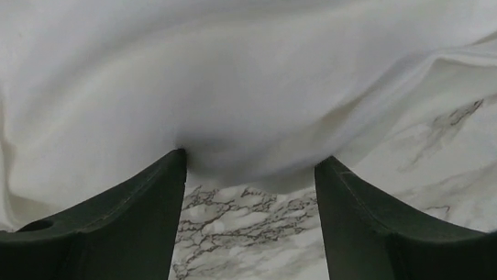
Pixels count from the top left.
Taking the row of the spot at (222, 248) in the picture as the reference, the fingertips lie above it.
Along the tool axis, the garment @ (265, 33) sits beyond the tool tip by 4 centimetres.
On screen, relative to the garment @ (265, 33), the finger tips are lower.
